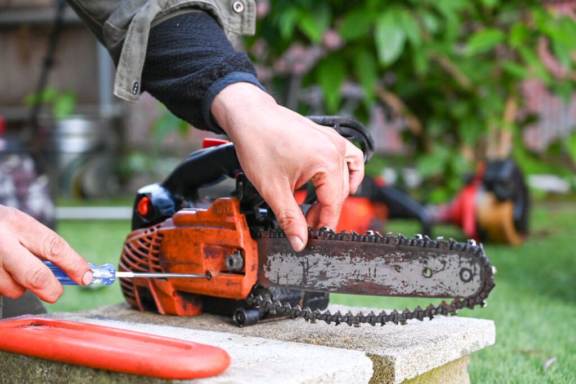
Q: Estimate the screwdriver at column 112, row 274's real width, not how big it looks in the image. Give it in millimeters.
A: 21mm
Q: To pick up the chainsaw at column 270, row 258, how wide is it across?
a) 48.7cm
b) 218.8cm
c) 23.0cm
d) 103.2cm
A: c)
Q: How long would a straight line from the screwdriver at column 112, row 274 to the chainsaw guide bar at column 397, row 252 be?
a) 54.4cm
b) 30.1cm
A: b)
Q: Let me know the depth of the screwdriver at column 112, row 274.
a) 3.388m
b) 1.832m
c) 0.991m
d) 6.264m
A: c)
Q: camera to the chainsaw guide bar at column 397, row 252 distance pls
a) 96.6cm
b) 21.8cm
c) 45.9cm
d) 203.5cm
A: a)
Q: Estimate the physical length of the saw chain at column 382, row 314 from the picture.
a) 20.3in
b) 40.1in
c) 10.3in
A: c)
